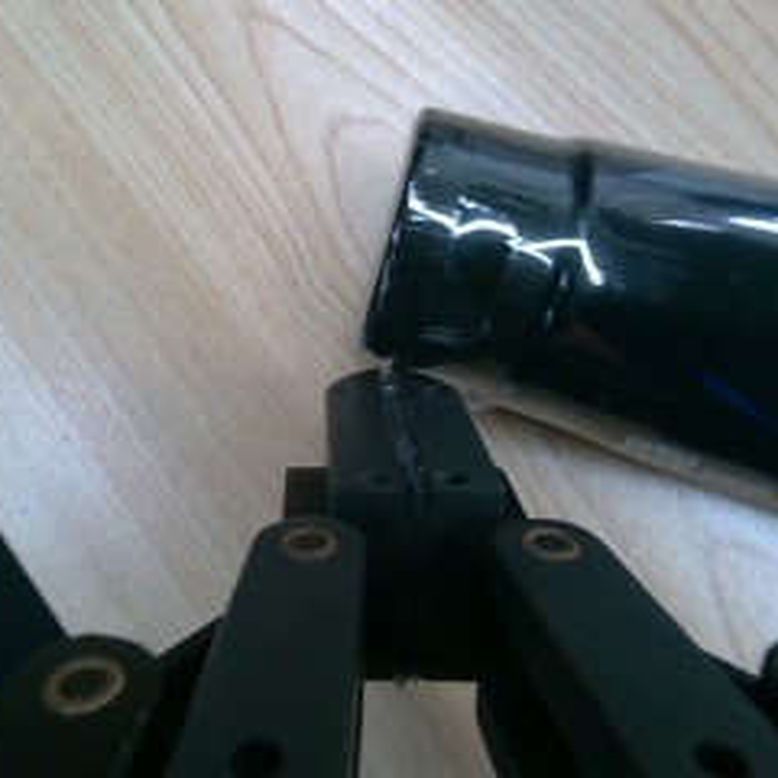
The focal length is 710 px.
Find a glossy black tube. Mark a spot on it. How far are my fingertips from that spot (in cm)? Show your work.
Where the fingertips would meet: pixel (382, 429), depth ≈ 11.2 cm
Glossy black tube: pixel (769, 319), depth ≈ 9.6 cm
Ahead = object depth - fingertip depth = 9.6 - 11.2 = -1.6 cm
Right of the fingertips ≈ 5.2 cm
Down from the fingertips ≈ -1.6 cm
Straight-line distance = √(ahead² + right² + down²) = √((-1.6)² + 5.2² + (-1.6)²) = 5.7 cm
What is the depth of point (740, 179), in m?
0.099
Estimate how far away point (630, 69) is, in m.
0.125
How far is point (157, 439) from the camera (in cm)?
13.4
